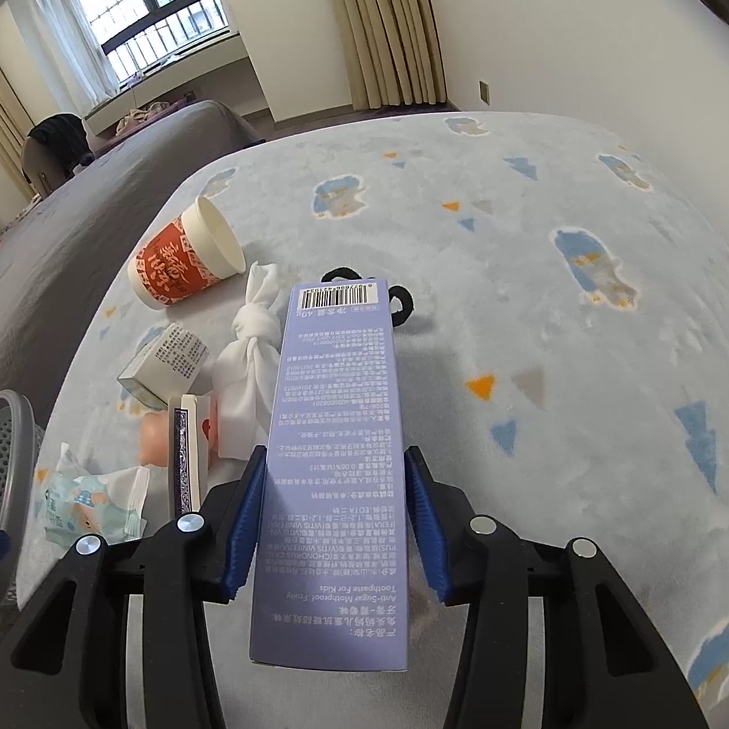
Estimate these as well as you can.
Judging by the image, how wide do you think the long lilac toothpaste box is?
1.7 in
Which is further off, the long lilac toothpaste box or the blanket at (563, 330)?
The blanket
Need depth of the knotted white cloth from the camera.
7.7 in
